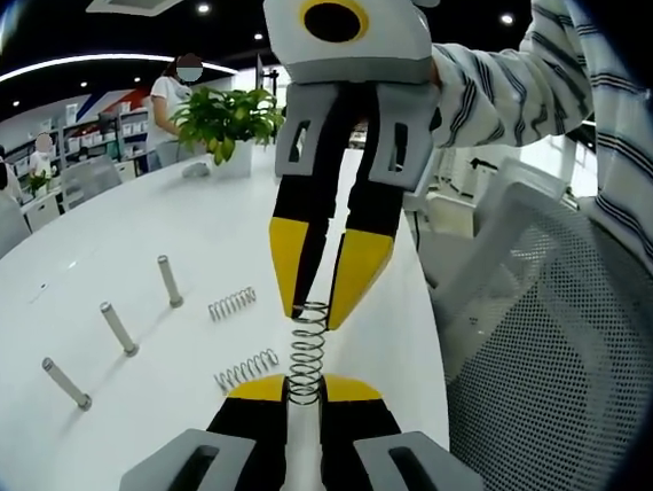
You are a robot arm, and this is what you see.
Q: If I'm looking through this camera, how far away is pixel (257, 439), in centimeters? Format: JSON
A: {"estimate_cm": 5.5}
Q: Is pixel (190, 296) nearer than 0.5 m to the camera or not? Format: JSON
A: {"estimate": true}
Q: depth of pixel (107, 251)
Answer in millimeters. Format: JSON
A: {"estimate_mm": 305}
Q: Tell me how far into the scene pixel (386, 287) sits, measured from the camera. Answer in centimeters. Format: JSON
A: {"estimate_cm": 27.7}
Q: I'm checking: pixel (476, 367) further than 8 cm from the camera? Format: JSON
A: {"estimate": true}
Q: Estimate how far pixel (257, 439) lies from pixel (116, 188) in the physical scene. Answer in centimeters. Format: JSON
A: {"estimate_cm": 126.7}
